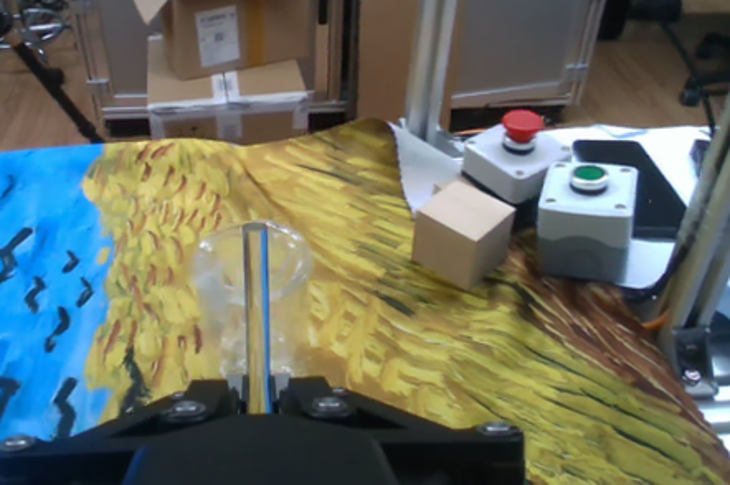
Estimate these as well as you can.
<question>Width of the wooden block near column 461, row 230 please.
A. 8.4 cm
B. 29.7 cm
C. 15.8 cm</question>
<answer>A.</answer>
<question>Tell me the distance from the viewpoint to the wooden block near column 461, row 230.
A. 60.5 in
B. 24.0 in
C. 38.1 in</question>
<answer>B.</answer>
